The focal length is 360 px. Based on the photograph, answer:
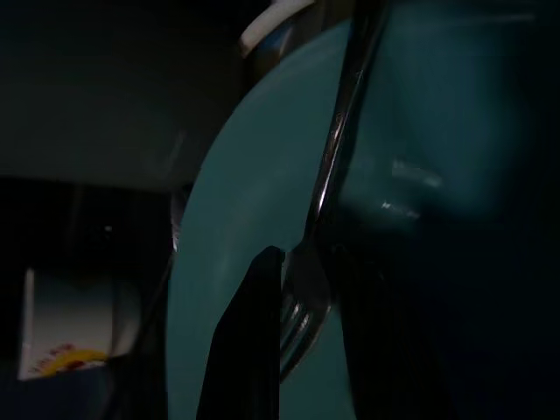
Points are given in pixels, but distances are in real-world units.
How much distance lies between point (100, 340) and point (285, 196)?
0.665ft

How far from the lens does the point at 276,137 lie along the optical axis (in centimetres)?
13.6

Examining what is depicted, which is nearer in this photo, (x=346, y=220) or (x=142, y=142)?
(x=346, y=220)

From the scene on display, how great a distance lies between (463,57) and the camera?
0.270 ft

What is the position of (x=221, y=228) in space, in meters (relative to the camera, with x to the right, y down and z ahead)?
(-0.030, 0.011, 0.171)

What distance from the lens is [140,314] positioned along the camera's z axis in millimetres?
274

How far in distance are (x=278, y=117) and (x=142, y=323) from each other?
218mm

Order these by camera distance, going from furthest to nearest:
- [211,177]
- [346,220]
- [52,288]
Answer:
[52,288] > [211,177] > [346,220]

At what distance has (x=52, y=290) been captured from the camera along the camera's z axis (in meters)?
0.248

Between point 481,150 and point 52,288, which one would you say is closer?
point 481,150

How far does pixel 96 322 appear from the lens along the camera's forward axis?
0.843 feet

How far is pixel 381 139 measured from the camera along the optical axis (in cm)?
10.3

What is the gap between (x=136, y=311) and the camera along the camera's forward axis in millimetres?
273

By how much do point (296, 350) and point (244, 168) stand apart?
0.079m

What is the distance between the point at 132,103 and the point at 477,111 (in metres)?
0.147

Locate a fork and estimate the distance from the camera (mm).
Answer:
(329, 189), 114 mm

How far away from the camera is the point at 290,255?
0.350ft

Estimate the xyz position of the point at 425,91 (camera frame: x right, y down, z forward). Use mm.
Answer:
(37, -29, 91)
